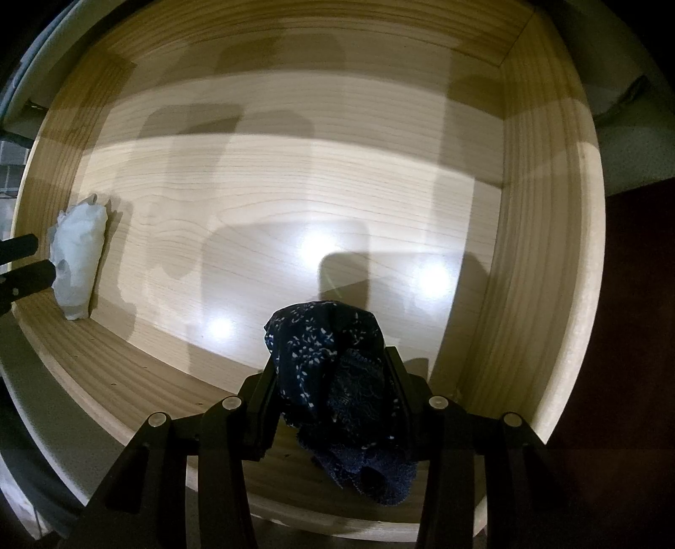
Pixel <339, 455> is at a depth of 83 millimetres.
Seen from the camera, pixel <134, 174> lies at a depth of 160 millimetres.
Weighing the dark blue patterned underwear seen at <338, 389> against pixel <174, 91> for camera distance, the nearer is the dark blue patterned underwear seen at <338, 389>.
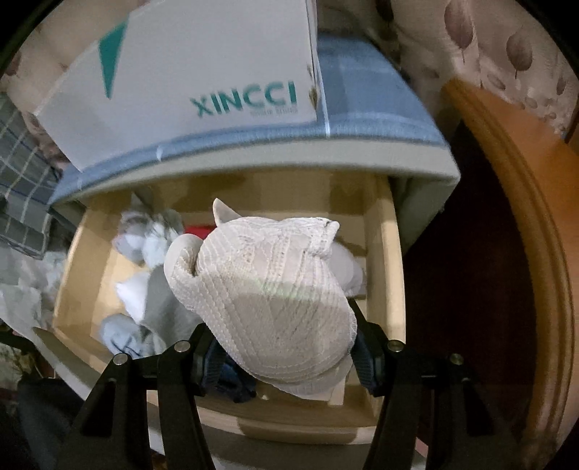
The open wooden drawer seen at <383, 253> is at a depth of 166 millimetres.
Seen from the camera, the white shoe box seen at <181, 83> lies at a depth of 104 millimetres.
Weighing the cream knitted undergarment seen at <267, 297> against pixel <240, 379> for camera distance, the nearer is the cream knitted undergarment seen at <267, 297>.
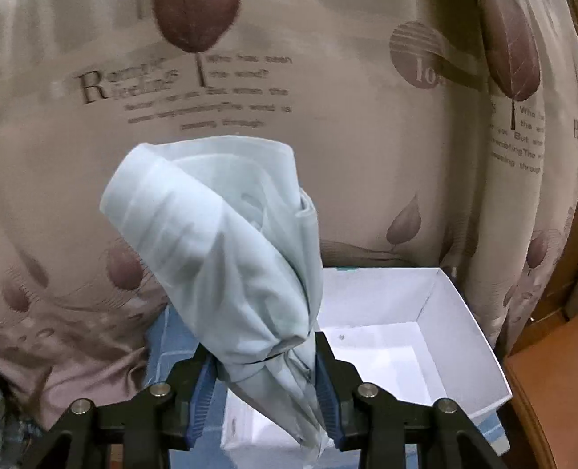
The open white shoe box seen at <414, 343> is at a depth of 369 millimetres.
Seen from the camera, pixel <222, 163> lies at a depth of 91 millimetres.
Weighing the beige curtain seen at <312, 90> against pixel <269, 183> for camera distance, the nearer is pixel <269, 183>.
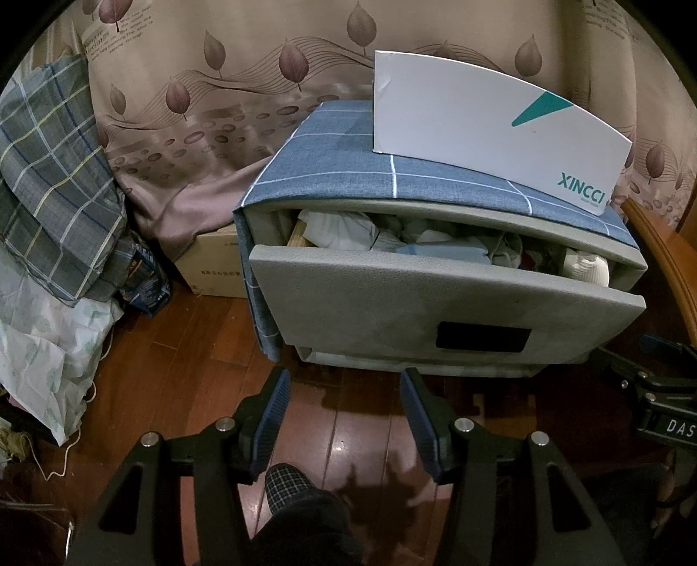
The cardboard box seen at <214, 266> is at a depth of 604 millimetres.
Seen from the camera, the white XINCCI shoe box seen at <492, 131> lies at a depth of 190 millimetres.
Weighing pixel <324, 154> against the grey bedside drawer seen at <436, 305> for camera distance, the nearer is the grey bedside drawer seen at <436, 305>.
